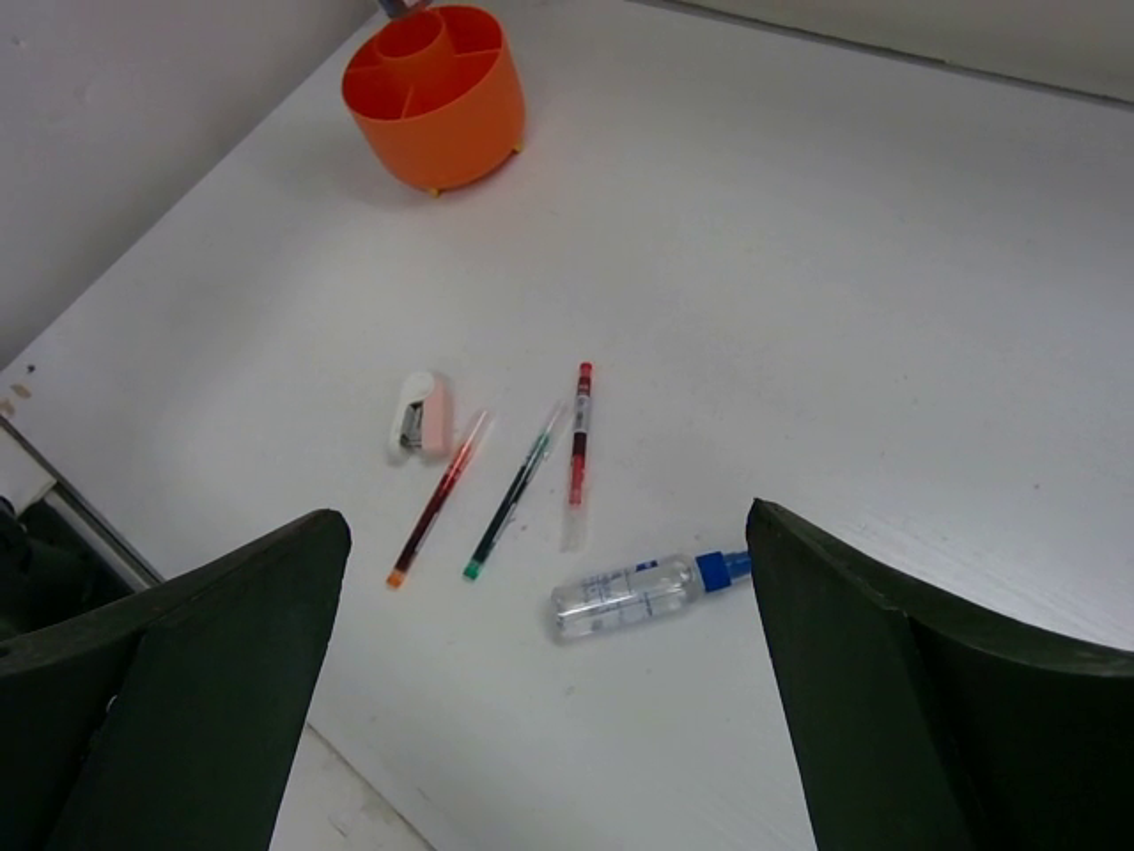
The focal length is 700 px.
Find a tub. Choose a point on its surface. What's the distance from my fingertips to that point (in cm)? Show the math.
Where the fingertips would meet: pixel (545, 521), depth ≈ 14.9 cm
Tub: pixel (434, 89), depth ≈ 57.6 cm
Forward = object depth - fingertip depth = 57.6 - 14.9 = 42.7 cm
Right of the fingertips ≈ -10.7 cm
Down from the fingertips ≈ -30.1 cm
Total distance = √(forward² + right² + down²) = √(42.7² + (-10.7)² + (-30.1)²) = 53.3 cm
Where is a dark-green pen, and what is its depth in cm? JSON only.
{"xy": [514, 493], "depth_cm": 48.5}
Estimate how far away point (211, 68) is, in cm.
74.0
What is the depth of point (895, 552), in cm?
41.4
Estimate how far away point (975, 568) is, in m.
0.401
